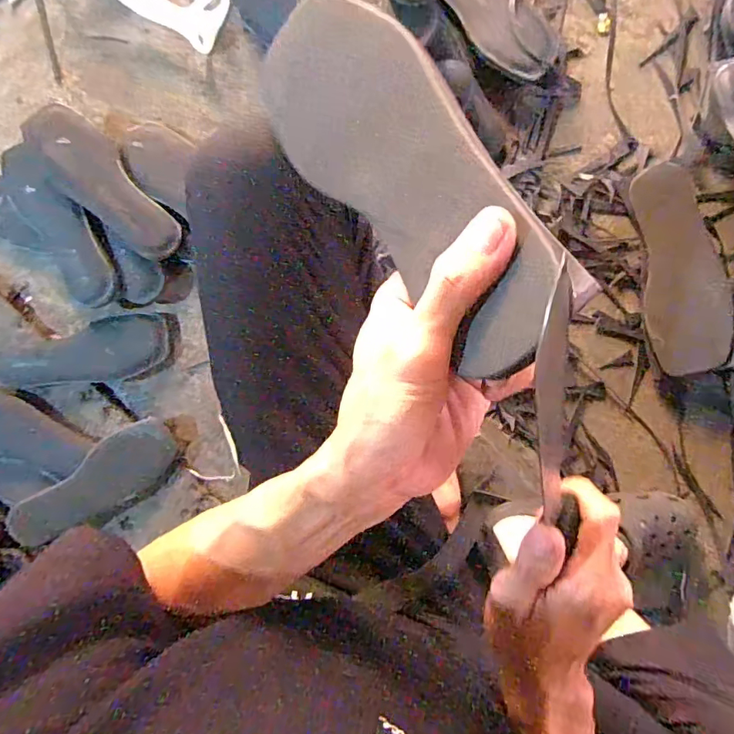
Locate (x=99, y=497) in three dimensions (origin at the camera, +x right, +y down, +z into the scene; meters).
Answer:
(-0.357, 0.174, 0.695)

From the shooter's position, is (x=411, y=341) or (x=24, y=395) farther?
(x=24, y=395)

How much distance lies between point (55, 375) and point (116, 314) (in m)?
0.13

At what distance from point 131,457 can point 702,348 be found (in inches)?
30.39

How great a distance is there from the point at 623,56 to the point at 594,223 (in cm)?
21.4

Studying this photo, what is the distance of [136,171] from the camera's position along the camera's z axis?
65.6 centimetres

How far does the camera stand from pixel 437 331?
0.664 feet

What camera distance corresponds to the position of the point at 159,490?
2.352 ft

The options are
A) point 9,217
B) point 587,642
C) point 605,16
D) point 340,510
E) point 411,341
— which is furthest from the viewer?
point 9,217

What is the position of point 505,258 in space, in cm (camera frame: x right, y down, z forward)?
(5.6, -4.4, 19.4)

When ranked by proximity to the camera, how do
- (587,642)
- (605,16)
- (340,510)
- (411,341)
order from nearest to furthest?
(411,341) < (340,510) < (587,642) < (605,16)

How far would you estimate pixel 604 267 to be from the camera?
617 millimetres

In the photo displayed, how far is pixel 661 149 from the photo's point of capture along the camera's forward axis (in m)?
0.59

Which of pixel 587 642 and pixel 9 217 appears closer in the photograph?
pixel 587 642

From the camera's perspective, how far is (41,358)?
720 mm

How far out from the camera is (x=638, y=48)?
0.59 metres

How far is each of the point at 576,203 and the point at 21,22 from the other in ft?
2.70

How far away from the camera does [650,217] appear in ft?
1.99

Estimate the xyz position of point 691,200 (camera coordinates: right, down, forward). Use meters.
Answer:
(0.406, -0.208, 0.590)

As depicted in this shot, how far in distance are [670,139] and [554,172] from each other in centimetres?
14.5

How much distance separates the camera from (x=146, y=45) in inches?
27.18

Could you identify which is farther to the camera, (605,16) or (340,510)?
(605,16)
